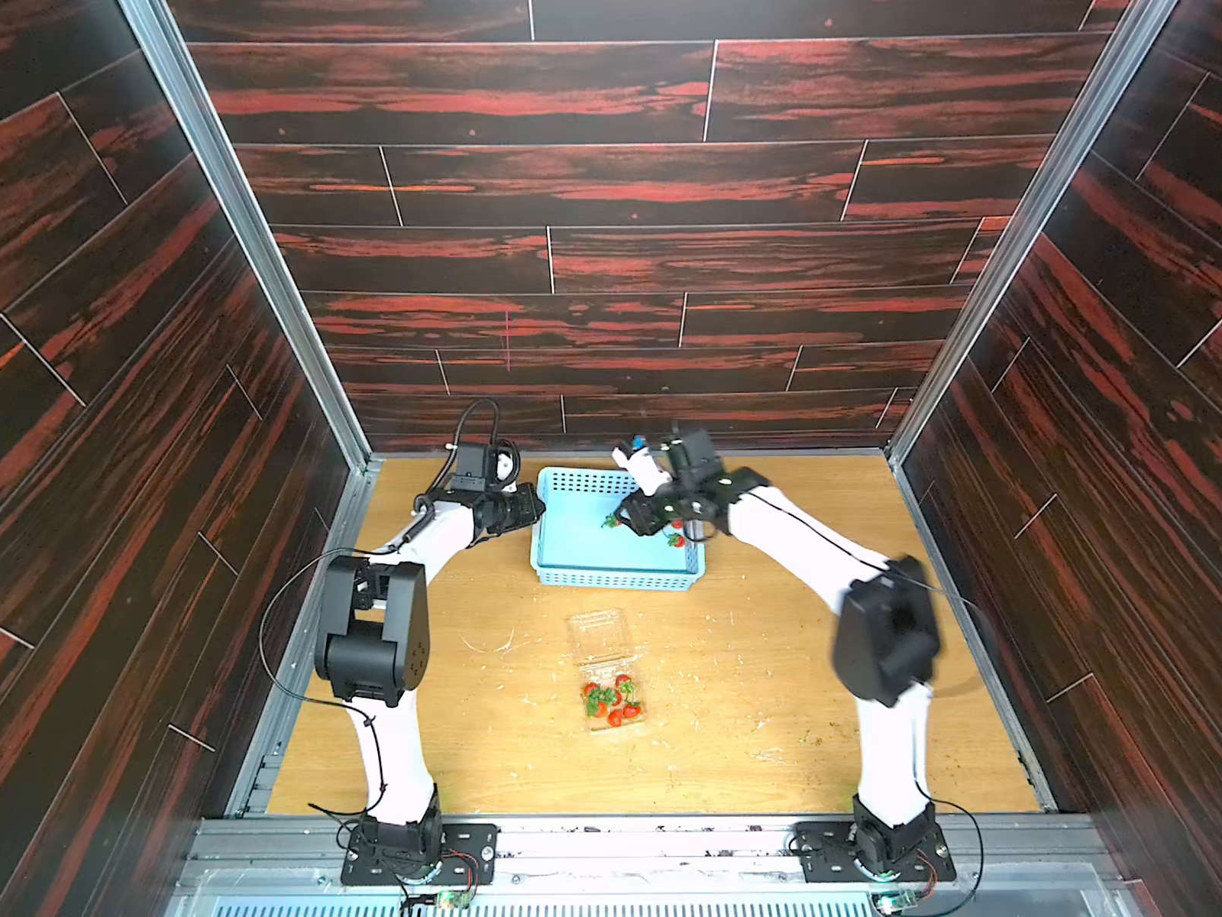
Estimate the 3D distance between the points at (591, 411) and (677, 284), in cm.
31.6
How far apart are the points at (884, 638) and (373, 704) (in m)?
0.503
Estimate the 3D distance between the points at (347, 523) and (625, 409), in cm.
62.5
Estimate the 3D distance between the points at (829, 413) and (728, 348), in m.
0.309
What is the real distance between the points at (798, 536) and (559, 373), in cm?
62.8
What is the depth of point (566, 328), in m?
0.997
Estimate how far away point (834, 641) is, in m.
0.570
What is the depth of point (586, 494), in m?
1.088
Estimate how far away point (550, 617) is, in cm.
97.9
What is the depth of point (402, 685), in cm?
53.6
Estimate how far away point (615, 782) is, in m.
0.816
